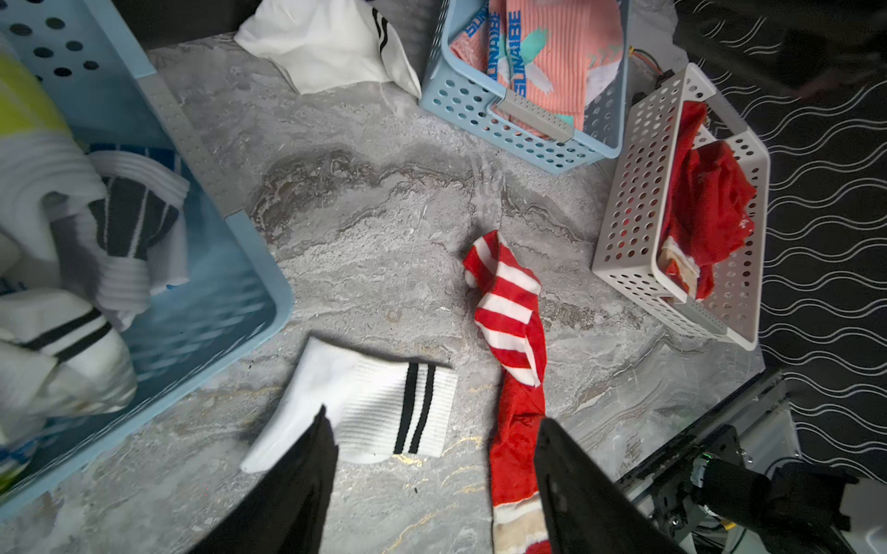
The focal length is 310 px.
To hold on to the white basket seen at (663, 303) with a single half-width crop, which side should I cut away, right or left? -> left
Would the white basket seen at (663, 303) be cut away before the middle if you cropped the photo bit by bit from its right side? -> yes
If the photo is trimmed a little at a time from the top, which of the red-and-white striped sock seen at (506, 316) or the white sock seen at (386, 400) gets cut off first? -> the red-and-white striped sock
